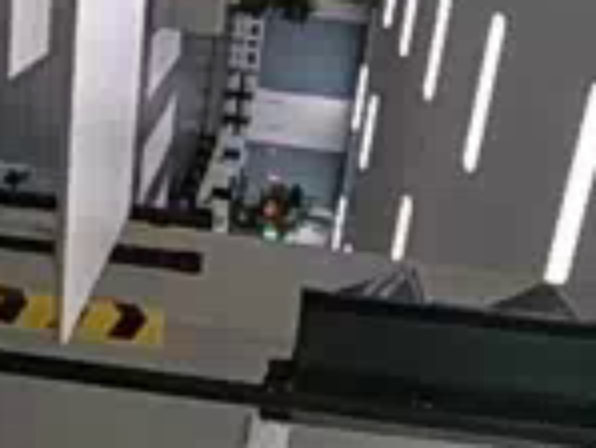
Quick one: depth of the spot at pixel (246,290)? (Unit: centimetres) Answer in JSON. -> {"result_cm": 295.2}
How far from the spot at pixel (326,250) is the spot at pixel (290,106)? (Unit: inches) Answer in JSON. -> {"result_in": 403.6}
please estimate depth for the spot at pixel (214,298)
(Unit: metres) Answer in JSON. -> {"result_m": 2.880}
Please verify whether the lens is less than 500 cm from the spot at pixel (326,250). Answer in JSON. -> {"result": true}
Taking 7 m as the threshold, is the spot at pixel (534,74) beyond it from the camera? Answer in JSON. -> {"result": false}
